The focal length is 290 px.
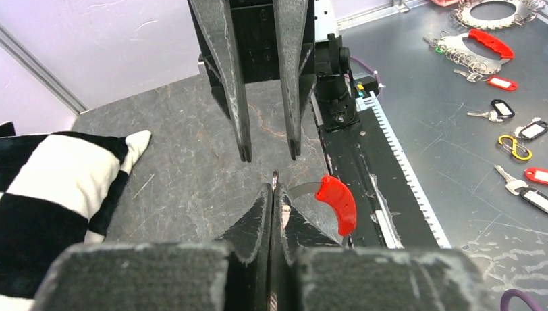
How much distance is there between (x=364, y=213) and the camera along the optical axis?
0.454m

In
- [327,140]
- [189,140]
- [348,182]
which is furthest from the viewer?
[189,140]

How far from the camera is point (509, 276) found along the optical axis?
1.145 ft

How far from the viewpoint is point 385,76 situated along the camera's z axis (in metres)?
0.627

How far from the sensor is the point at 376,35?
0.727 m

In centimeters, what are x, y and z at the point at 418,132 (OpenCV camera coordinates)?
(25.8, -4.1, 51.4)

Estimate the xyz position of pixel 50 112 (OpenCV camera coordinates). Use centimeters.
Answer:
(-65.6, -12.6, 85.5)

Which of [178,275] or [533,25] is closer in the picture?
[178,275]

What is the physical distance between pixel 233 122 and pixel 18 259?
1.570 ft

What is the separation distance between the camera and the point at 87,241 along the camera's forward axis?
530 millimetres

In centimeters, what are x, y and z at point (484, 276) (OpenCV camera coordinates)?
(26.2, 15.0, 35.6)

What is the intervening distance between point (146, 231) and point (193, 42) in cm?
53.8

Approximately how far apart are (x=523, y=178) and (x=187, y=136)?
2.084 ft

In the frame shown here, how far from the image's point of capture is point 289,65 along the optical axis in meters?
0.141

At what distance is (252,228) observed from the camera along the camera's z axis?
0.296 ft

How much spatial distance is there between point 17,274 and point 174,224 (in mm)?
223

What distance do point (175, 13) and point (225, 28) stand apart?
28.90 inches

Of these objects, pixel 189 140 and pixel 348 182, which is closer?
pixel 348 182

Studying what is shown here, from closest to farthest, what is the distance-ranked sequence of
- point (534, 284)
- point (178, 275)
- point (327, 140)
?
point (178, 275)
point (534, 284)
point (327, 140)

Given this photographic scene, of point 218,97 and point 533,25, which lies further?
point 533,25

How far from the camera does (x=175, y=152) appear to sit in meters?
0.672

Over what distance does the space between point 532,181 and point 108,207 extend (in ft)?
2.402

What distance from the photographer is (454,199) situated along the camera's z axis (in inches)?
16.72
